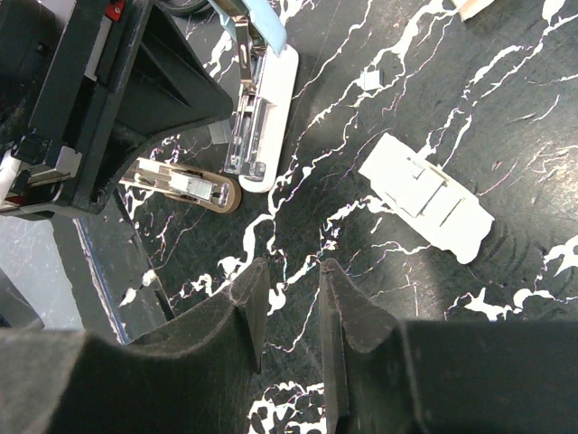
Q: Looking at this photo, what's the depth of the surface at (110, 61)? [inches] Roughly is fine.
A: about 6 in
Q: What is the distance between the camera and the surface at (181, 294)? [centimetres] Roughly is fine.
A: about 34 cm
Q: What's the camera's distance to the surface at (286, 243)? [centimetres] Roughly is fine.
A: about 27 cm
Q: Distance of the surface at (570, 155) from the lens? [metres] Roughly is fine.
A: about 0.18 m
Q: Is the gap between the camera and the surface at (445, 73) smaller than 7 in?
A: no
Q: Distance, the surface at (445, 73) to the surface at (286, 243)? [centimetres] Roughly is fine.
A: about 15 cm
